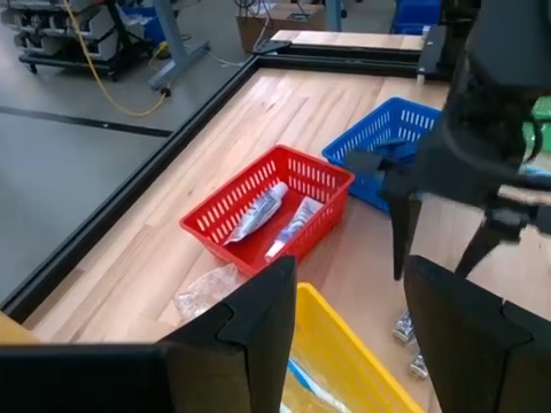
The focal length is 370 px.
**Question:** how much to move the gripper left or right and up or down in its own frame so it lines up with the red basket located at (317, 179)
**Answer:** Shift 1.3 centimeters left and 5.5 centimeters down.

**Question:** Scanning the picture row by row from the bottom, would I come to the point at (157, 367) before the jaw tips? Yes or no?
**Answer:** Yes.

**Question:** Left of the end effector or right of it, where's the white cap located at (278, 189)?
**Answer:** Left, I think.

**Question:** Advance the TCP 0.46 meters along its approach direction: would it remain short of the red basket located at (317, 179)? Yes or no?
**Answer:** no

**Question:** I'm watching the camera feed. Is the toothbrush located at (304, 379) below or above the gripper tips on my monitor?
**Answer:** In the 2D image, the toothbrush located at (304, 379) is below the gripper tips.

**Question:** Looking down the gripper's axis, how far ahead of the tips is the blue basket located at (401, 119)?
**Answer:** Roughly 40.7 centimeters.

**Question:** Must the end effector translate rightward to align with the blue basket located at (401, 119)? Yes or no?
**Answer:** yes

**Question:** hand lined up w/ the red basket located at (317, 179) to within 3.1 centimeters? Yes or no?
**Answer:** no

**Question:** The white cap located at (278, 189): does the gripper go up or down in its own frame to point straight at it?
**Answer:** Move down.

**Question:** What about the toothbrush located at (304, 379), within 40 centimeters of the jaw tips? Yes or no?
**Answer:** yes

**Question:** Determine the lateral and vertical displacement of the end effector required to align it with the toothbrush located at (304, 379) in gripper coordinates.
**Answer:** It's 2.1 centimeters left and 15.0 centimeters down.

